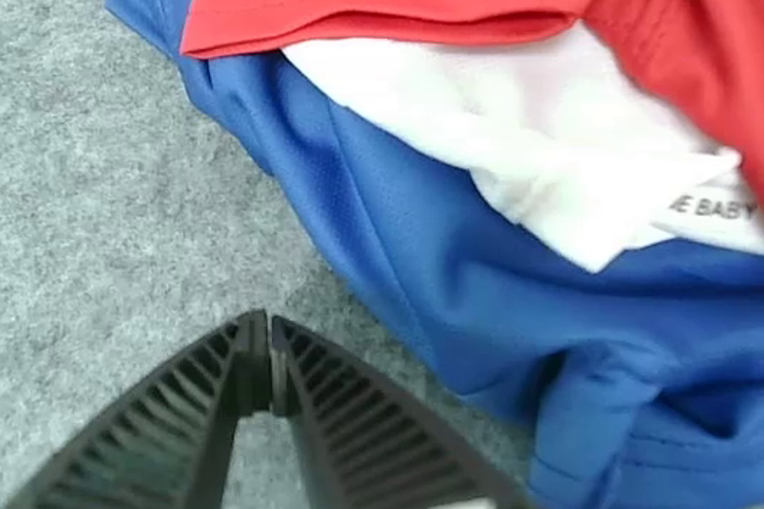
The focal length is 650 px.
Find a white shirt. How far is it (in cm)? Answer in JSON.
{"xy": [523, 147], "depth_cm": 13.0}
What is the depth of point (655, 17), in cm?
13.5
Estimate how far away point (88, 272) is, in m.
0.185
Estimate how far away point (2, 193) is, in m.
0.197
